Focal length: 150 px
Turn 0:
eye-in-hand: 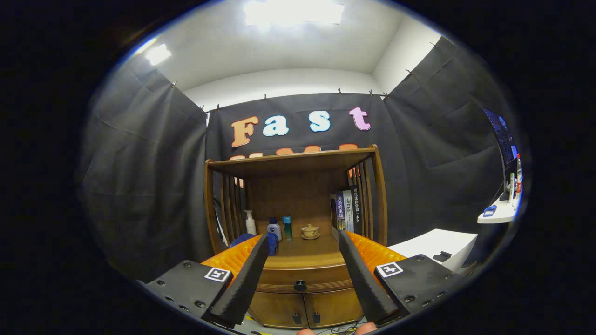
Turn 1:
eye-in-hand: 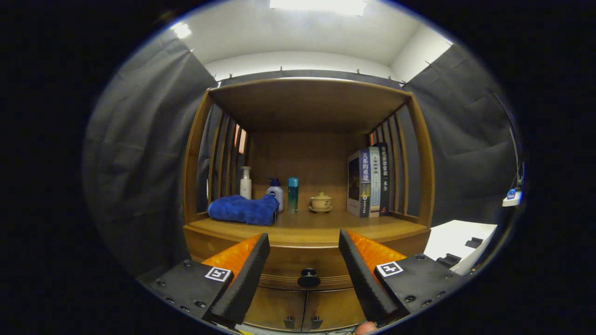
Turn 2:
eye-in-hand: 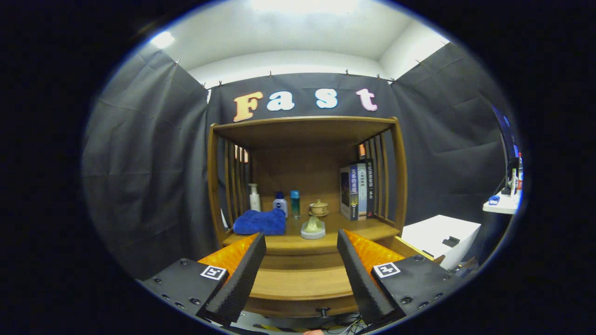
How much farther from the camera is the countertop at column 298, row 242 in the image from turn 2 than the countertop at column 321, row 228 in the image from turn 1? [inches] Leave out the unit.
2.3
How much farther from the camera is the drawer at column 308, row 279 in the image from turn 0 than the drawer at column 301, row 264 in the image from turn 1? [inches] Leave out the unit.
5.0
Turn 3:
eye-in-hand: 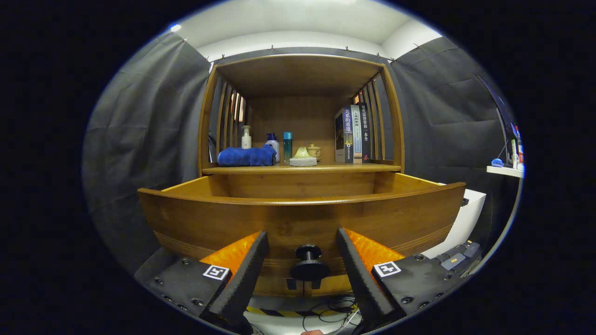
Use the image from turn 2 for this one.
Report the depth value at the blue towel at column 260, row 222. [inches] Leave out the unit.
18.1
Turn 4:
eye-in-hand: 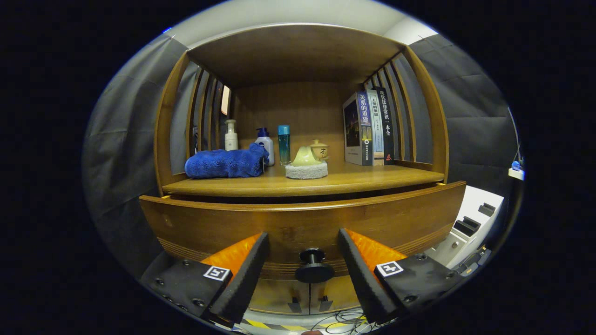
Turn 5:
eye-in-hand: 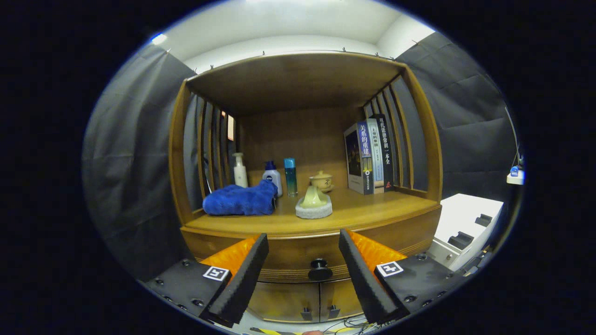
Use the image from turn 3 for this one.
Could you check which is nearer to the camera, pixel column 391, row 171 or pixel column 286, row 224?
pixel column 286, row 224
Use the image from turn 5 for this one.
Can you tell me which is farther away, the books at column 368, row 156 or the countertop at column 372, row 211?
books
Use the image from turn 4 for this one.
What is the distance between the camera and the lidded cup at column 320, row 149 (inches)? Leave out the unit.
19.0
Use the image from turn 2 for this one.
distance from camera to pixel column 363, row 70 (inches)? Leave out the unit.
57.3
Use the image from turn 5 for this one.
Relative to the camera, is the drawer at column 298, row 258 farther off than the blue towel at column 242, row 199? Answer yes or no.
no
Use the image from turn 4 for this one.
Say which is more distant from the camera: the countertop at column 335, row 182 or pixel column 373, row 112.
pixel column 373, row 112
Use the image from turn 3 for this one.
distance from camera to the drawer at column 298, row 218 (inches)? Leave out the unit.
5.7
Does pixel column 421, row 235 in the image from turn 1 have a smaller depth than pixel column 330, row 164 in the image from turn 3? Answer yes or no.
yes
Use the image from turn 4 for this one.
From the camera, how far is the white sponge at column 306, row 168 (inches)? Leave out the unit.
10.3
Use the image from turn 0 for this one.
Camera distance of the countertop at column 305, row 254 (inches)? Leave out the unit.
19.8
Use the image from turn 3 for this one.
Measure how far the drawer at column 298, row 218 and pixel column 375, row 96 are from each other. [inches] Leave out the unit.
22.7
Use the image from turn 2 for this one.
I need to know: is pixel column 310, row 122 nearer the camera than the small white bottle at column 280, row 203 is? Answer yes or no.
yes
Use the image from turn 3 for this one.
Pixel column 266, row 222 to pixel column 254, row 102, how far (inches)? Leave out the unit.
29.8
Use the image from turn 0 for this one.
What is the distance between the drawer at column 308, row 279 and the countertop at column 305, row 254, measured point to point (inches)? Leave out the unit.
5.4
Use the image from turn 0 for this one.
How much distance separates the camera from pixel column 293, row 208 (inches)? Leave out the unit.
31.2
